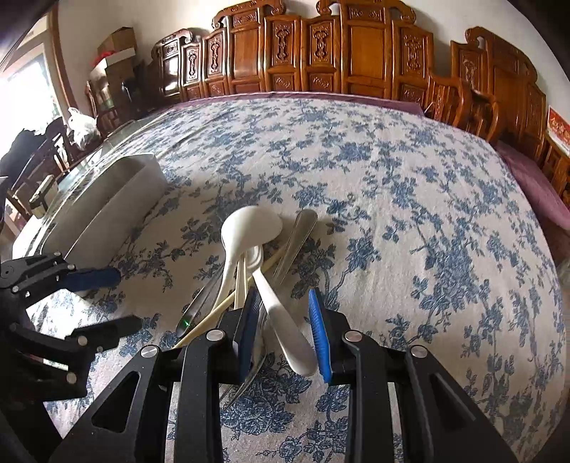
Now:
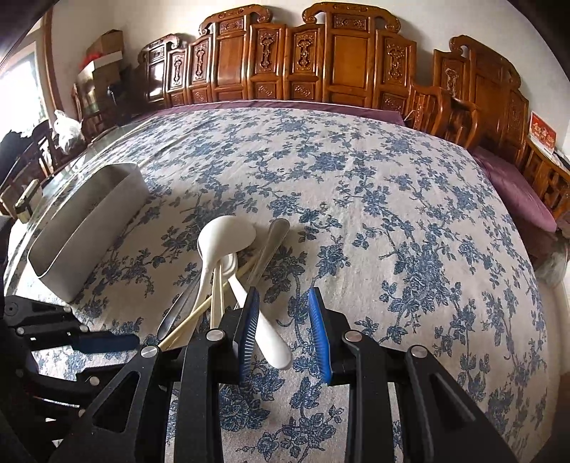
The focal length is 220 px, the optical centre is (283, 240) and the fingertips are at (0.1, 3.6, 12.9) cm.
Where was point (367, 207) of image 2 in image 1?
[396, 198]
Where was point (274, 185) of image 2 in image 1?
[299, 175]
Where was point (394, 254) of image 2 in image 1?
[425, 248]
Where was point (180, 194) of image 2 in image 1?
[200, 184]
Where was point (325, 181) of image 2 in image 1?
[351, 171]
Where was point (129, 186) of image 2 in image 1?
[146, 177]
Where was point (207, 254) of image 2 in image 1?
[231, 246]
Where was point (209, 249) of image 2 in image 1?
[233, 241]
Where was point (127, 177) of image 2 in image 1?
[144, 168]
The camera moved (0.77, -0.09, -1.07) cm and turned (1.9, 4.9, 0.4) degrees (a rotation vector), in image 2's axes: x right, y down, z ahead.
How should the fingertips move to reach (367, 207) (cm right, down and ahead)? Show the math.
Match in image 1: (396, 198)
Lens distortion: too large to triangulate
Depth: about 23.9 cm
Right of the camera: about 9.7 cm
Down from the camera: about -3.9 cm
From the fingertips = (right, down, depth) - fingertips = (9.7, -3.9, 23.9) - (0.1, 3.6, 12.9) = (9.6, -7.5, 11.0) cm
Between the fingers? no
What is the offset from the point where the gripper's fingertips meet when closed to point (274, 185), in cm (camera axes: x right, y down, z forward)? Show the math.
Match in image 1: (299, 175)
Lens distortion: small
With the camera's turn undone = (299, 175) rotated by (-1.9, -4.9, -0.4) degrees = (280, 183)
Parallax in x = 280 - 274 = 6 px, too small to triangulate
Depth: about 27.1 cm
Right of the camera: about -1.2 cm
Down from the camera: about -6.9 cm
From the fingertips = (right, down, depth) - fingertips = (-1.2, -6.9, 27.1) - (0.1, 3.6, 12.9) = (-1.3, -10.5, 14.2) cm
Between the fingers? no
